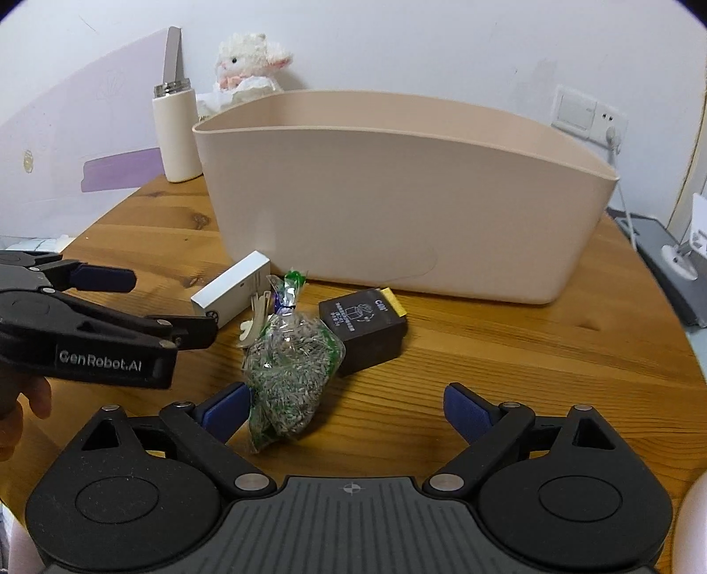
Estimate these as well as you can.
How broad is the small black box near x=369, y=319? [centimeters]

The real width of the small black box near x=369, y=319 is roughly 3.9 centimeters.

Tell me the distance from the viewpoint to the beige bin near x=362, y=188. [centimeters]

The beige bin near x=362, y=188 sits 17.7 centimeters from the camera.

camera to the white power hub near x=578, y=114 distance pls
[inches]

From where the picture was taken, the white power hub near x=578, y=114 is about 17.6 inches away.

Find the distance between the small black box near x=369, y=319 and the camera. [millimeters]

The distance from the camera to the small black box near x=369, y=319 is 181 millimeters.

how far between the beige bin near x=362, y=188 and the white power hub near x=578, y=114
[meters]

The distance from the beige bin near x=362, y=188 to the white power hub near x=578, y=114 is 0.607 meters.

